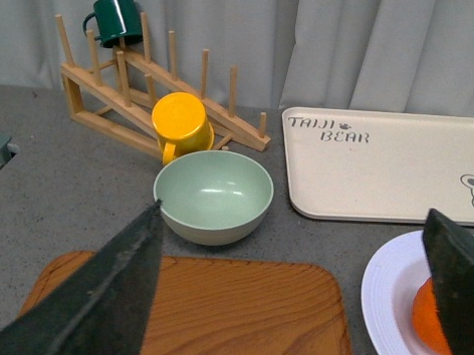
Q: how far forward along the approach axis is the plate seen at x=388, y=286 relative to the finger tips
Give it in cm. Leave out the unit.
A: 19.7
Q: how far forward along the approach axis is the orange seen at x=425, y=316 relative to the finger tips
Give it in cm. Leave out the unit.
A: 15.2
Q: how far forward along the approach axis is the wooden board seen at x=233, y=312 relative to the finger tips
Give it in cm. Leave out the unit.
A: 17.3
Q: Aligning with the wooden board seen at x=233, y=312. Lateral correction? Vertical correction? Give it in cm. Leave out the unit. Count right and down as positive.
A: (-2.7, +26.0)
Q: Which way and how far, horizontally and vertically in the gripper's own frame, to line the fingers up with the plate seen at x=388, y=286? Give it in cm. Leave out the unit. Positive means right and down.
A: (+12.6, +25.2)
